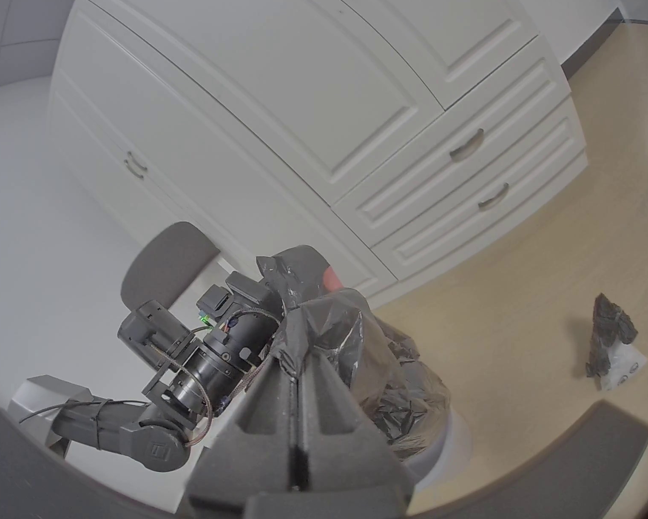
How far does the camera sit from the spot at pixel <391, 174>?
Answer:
548 millimetres
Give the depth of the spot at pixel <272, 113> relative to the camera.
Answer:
477 millimetres
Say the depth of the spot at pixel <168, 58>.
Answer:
369 millimetres
